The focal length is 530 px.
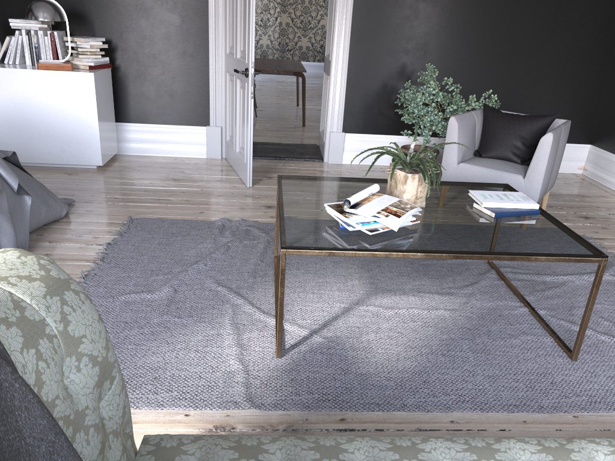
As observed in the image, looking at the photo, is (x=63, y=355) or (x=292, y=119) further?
(x=292, y=119)

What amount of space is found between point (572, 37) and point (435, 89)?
5.52 ft

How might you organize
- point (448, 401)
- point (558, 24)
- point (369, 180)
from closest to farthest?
point (448, 401)
point (369, 180)
point (558, 24)

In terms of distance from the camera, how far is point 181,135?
557cm

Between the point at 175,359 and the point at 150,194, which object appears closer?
the point at 175,359

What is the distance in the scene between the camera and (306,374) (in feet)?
7.72

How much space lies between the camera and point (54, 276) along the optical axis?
114 centimetres

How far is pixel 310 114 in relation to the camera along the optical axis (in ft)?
28.0

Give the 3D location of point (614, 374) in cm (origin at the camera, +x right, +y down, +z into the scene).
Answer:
(143, 62, 249)

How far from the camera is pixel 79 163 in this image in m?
4.98

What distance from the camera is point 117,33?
517cm

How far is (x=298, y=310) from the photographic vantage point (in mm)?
2850

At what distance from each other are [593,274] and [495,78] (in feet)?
9.36

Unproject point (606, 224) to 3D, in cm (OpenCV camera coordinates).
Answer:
(251, -14, 447)

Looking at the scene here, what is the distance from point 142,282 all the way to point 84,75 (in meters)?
2.57

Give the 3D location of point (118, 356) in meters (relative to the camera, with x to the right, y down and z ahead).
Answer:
(-0.85, 0.52, 2.39)

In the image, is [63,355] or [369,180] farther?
[369,180]

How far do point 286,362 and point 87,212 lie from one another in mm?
2340

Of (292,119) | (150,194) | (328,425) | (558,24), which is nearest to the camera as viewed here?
(328,425)

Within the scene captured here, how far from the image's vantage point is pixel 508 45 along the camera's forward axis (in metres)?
5.45

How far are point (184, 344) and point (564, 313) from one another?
208 centimetres

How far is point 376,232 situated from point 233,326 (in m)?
0.87

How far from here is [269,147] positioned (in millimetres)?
6130
